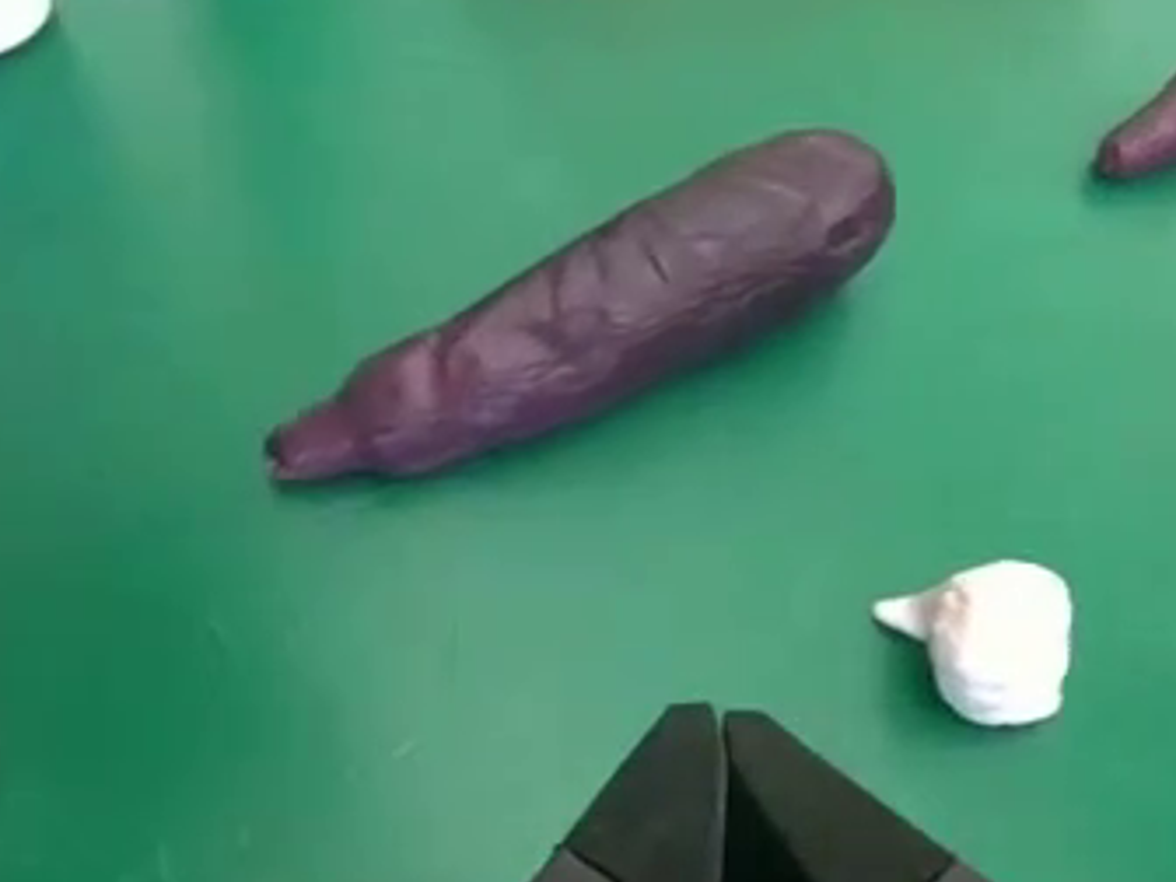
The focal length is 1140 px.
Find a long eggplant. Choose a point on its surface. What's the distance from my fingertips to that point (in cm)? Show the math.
Where the fingertips would meet: at (734, 746), depth ≈ 10.9 cm
Long eggplant: at (600, 299), depth ≈ 24.8 cm
Ahead = object depth − fingertip depth = 24.8 − 10.9 = 13.9 cm
Right of the fingertips ≈ -1.6 cm
Down from the fingertips ≈ -7.4 cm
Straight-line distance = √(ahead² + right² + down²) = √(13.9² + (-1.6)² + (-7.4)²) = 15.8 cm
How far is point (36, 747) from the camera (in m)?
0.220
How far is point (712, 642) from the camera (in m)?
0.247
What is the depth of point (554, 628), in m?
0.244
